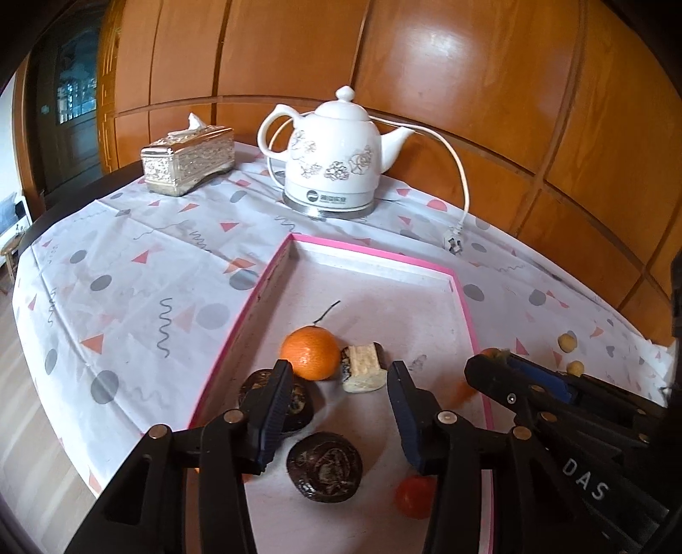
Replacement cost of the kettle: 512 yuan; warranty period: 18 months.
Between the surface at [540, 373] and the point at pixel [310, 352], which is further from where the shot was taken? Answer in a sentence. The more distant is the point at pixel [310, 352].
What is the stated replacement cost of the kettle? 512 yuan
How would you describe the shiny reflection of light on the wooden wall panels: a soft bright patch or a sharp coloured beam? A soft bright patch
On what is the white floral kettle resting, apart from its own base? The patterned tablecloth
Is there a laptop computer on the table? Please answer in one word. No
